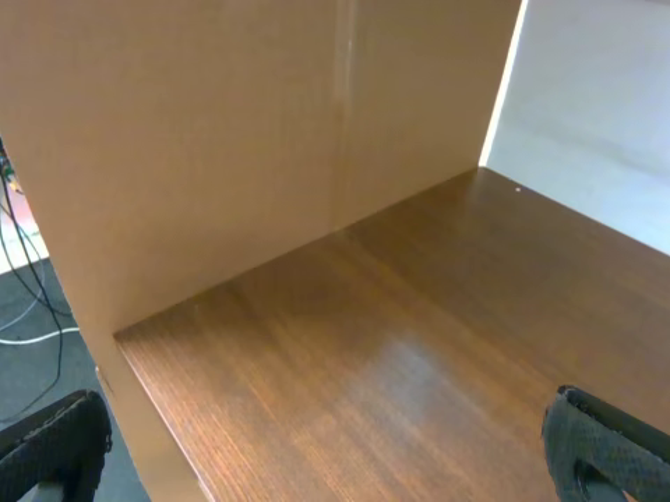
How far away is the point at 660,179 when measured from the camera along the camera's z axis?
74.8 centimetres

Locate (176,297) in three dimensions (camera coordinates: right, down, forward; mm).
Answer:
(-213, 63, 609)

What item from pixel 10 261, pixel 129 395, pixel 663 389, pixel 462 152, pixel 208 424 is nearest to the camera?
pixel 208 424

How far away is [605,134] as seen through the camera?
787 millimetres

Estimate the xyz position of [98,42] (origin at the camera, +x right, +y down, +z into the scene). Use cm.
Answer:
(-20.9, -18.5, 39.7)

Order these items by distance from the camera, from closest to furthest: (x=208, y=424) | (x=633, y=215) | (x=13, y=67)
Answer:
(x=13, y=67) < (x=208, y=424) < (x=633, y=215)

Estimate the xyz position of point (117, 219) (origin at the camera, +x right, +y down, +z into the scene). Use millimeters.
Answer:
(-238, -34, 495)

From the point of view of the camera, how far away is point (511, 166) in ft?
3.114

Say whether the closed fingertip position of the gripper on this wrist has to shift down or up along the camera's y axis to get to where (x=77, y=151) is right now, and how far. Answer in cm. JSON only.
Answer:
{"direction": "up", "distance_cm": 13.0}

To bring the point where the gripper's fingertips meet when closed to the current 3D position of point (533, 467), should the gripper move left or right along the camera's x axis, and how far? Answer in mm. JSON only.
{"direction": "right", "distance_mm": 208}

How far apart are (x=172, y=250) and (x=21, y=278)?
1585 mm

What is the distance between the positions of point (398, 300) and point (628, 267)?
0.410 m

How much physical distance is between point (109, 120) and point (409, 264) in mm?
460

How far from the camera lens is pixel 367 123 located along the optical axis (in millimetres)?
688

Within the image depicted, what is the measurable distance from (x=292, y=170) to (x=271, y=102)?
4.24 inches

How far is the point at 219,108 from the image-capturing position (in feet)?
1.675

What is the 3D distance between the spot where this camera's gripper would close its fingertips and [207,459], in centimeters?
41.8

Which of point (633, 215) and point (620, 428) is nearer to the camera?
point (620, 428)

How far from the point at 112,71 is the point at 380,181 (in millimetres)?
467

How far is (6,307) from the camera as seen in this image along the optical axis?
1657mm

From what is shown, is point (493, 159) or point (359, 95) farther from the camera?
point (493, 159)

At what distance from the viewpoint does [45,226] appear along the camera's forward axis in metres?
0.449

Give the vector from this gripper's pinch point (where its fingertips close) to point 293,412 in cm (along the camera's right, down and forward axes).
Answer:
(-4.5, 14.4, 40.6)

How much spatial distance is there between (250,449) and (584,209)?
74.7cm

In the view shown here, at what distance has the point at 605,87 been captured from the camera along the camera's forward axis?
0.760 meters

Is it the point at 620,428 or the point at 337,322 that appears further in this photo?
the point at 337,322

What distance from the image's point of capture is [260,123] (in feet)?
1.831
